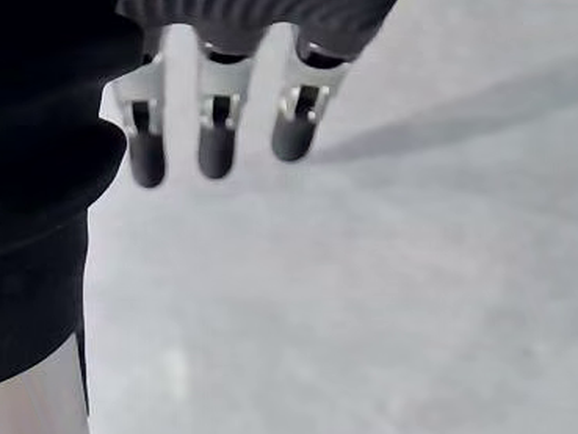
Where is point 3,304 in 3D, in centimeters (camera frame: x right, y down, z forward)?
(-3.9, 1.2, 5.9)

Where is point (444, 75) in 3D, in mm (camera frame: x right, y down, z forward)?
(71, -66, 234)

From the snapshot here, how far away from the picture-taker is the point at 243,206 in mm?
213

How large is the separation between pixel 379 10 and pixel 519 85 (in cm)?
15.5

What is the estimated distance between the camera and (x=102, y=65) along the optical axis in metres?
0.059

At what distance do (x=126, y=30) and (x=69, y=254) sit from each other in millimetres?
33

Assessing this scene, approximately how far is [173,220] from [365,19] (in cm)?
13.5

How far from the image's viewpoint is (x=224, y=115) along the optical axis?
0.181m

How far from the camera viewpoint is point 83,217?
2.65 inches

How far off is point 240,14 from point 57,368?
7.4cm

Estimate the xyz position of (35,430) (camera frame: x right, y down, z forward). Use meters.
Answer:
(-0.042, 0.036, 0.073)

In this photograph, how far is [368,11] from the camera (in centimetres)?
10.0

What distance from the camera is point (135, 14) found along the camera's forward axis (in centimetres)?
8.5

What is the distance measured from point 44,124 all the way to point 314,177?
0.169m

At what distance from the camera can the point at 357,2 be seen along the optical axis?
9.6 centimetres

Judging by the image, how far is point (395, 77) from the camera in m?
0.235

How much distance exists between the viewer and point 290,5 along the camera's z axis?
0.305ft
